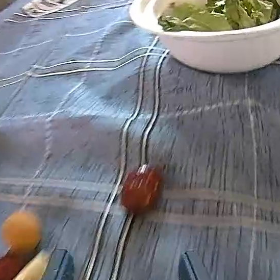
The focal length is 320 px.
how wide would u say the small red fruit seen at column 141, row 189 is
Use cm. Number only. 2.2
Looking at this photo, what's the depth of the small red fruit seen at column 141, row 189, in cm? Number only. 17.7
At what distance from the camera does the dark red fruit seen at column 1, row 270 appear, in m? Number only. 0.173
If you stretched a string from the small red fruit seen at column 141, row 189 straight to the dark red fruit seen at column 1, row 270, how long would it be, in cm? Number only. 9.7
